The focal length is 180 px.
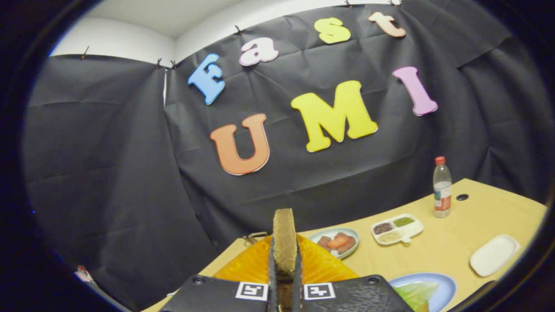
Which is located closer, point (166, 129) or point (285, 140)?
point (285, 140)

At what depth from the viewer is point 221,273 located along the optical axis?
3.11 inches

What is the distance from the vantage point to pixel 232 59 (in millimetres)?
936

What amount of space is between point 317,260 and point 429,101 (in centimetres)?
100.6

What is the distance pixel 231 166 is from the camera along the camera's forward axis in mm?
918

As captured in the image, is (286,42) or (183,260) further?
(286,42)

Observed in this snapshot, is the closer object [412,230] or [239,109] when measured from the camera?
[412,230]

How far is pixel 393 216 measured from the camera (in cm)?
55.7

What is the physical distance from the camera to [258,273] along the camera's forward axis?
82 millimetres

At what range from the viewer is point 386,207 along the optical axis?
2.415 ft

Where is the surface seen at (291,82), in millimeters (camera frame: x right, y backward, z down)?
(66, -857, -435)

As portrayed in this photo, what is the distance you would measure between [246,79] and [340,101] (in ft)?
1.75

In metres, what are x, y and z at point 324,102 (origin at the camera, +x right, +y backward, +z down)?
(0.222, -0.820, -0.298)

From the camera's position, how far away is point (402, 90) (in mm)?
688

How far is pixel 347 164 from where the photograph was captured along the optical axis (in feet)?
2.59

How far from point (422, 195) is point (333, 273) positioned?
94.9cm

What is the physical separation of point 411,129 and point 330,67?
54.7 cm

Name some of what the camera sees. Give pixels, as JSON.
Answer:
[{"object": "bread", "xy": [284, 242]}, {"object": "greens", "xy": [417, 293]}, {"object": "orange toaster", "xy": [253, 264]}, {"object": "blue plate", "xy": [446, 287]}]
